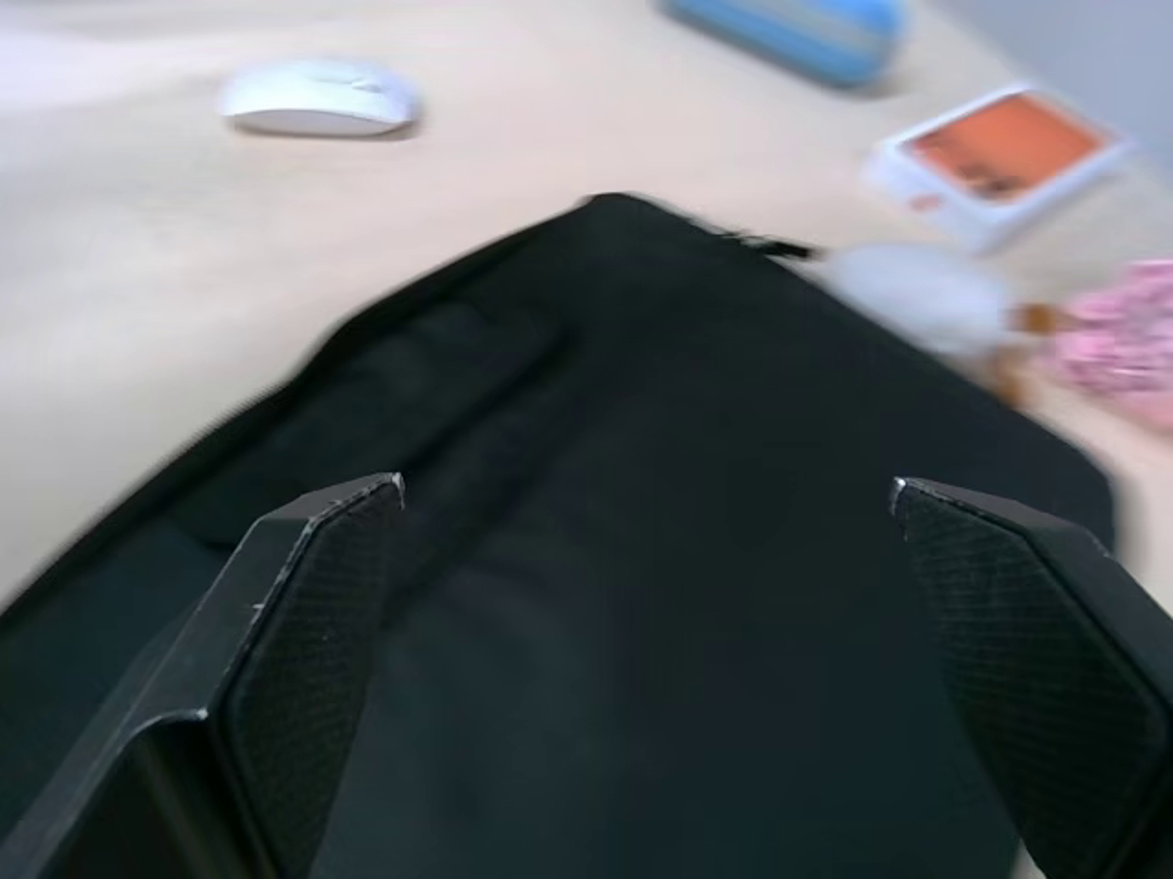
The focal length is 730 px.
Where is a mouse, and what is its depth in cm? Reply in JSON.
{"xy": [312, 99], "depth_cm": 41.1}
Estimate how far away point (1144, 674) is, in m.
0.059
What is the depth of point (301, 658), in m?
0.068
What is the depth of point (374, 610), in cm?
9.0
